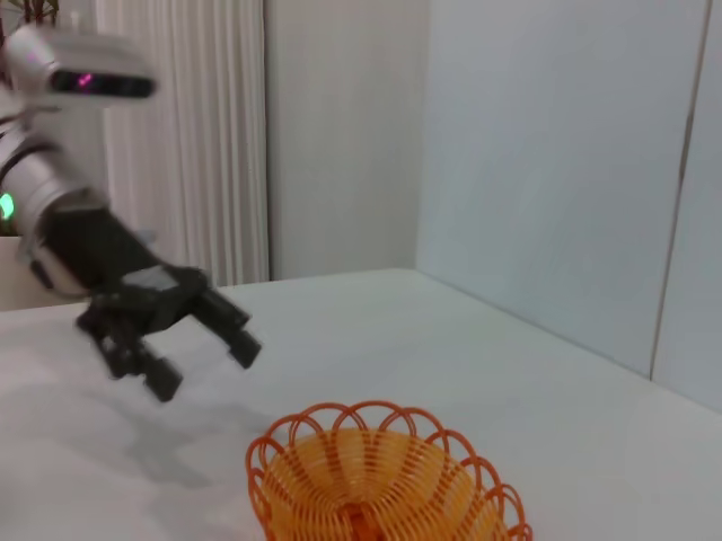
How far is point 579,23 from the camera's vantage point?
0.637m

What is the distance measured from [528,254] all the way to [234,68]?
56.25 inches

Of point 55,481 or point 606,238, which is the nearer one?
point 55,481

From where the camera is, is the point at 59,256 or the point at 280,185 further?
the point at 280,185

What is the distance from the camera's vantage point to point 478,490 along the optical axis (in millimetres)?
363

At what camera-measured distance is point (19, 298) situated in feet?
6.706

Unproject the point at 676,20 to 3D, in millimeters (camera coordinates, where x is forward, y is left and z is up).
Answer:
(545, -243, 199)

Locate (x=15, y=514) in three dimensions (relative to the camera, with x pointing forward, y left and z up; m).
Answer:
(0.392, 0.201, -0.138)

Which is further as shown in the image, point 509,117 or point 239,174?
point 239,174

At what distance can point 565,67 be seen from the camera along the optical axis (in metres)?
0.657

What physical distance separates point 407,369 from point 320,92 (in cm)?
122.1

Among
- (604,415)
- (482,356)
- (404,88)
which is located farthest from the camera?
(404,88)

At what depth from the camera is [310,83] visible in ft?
5.740

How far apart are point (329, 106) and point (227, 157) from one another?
1.556 ft

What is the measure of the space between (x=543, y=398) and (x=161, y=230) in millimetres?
1624

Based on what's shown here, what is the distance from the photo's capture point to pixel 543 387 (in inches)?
22.60

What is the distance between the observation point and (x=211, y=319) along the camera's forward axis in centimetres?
42.3

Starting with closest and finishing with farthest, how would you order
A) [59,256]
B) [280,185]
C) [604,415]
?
1. [59,256]
2. [604,415]
3. [280,185]

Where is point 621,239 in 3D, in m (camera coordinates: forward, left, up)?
(0.615, -0.226, 0.029)

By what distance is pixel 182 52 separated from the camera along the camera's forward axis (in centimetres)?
184.4

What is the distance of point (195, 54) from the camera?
1865 mm

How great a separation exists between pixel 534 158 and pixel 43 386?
1.660ft

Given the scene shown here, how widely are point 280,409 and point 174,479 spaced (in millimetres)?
112
